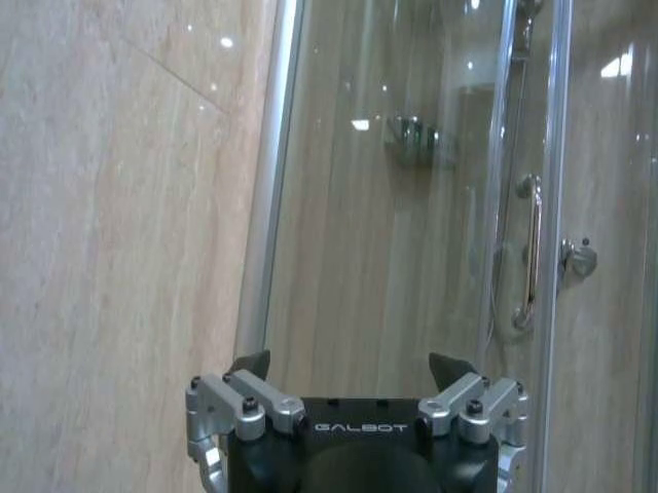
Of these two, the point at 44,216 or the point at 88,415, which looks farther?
the point at 88,415

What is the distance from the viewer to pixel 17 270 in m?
0.296

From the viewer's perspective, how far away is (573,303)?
0.832m

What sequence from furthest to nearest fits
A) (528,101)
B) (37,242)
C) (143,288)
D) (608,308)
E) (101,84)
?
(608,308), (528,101), (143,288), (101,84), (37,242)

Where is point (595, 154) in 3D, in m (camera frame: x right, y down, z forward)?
(0.620, -0.169, 0.786)

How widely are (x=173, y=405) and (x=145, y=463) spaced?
0.057m

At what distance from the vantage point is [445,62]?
0.516 meters

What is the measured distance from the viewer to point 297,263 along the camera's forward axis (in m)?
0.545

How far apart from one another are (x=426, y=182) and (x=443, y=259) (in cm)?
9.3

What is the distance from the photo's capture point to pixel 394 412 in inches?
5.14

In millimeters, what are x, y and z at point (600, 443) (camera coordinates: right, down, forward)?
(702, 380, 875)

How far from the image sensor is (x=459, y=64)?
506mm

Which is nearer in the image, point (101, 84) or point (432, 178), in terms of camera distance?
point (101, 84)

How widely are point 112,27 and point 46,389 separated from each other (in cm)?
28.3

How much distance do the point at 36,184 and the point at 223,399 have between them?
29.3 cm

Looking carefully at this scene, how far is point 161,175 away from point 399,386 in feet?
1.226

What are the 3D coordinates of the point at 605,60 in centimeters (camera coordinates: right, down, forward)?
(64.7, -33.9, 79.5)

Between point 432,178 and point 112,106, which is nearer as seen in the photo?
point 112,106

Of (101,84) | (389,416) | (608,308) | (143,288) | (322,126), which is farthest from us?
(608,308)

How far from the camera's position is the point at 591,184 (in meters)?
0.796

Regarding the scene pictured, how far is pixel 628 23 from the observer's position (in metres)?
0.811

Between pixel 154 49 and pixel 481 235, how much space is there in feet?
1.471

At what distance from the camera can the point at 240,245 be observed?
1.761 feet
